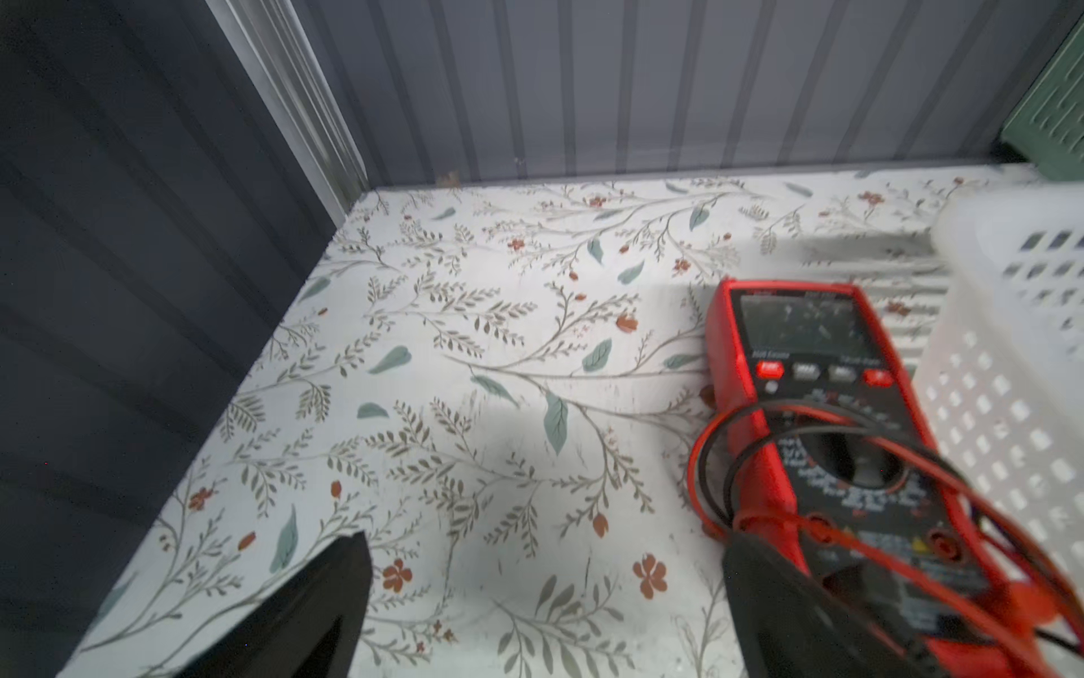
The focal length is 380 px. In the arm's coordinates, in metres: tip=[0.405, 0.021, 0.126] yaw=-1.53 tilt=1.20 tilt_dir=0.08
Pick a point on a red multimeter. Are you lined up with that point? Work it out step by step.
Red multimeter: at (809, 376)
Spot straight below the gripper: (565, 621)
Offset right in the image ≈ 0.122 m
Offset up in the image ≈ 0.081 m
Image right, in the arm's axes = (cos(yaw), sin(yaw)) = (cos(-1.53), sin(-1.53)) = (0.041, -0.999)
Image up, in the arm's axes = (-sin(yaw), cos(yaw)) = (0.999, 0.041)
Move = offset right * image right + offset up * image up = 0.122 * (0.041, -0.999) + 0.081 * (0.999, 0.041) = (0.086, -0.119) m
Target = tip + move = (0.405, 0.021) + (0.086, -0.119) = (0.491, -0.098) m
Distance to move = sqrt(0.086^2 + (-0.119)^2) = 0.147 m
Lined up (within 0.02 m)? 0.147 >= 0.02, so no
